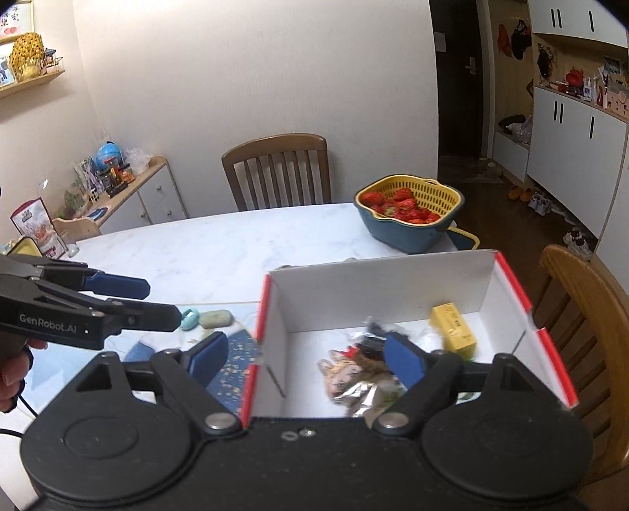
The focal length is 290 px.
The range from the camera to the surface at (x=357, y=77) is 1017 millimetres.
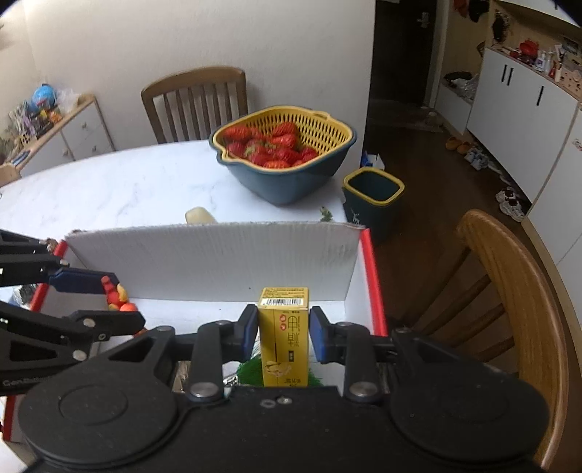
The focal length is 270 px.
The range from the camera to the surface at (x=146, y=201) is 393 millimetres.
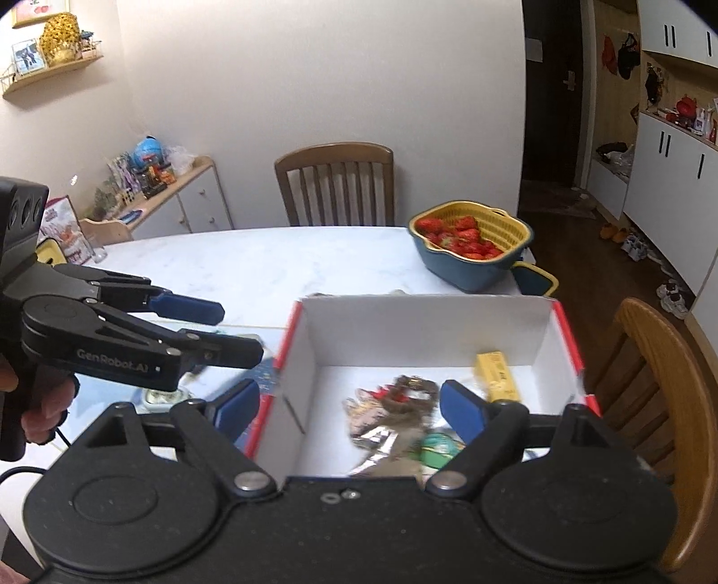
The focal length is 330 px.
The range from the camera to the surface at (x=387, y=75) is 995 millimetres.
